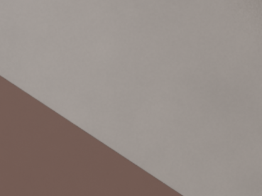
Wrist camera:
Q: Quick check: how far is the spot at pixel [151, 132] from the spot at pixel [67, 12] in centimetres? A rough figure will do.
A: 5
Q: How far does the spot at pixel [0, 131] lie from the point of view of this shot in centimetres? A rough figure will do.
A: 14
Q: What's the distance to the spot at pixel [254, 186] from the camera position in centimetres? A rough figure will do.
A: 15
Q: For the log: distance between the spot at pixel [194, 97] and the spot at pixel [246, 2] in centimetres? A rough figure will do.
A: 4
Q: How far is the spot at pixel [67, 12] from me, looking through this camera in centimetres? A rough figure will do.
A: 14
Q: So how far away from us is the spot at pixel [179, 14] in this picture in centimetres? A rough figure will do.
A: 14
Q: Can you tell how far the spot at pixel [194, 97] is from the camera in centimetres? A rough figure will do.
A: 14
